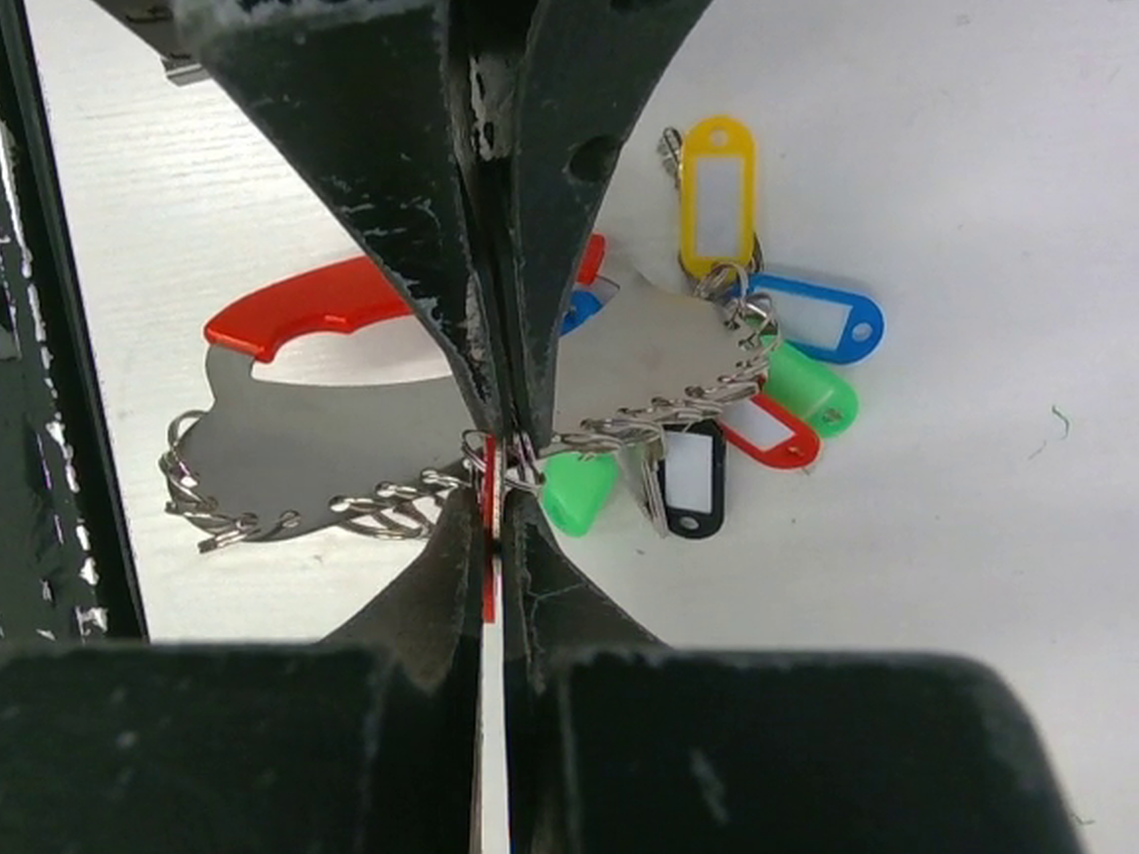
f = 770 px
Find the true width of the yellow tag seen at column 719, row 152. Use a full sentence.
The width of the yellow tag seen at column 719, row 152 is 2.2 centimetres.
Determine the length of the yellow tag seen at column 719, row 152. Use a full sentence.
The physical length of the yellow tag seen at column 719, row 152 comes to roughly 4.3 centimetres.
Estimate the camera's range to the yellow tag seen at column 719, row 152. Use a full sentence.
From the lens, the yellow tag seen at column 719, row 152 is about 23.3 centimetres away.
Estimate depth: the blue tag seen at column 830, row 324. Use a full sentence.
The camera's distance to the blue tag seen at column 830, row 324 comes out to 23.9 centimetres.
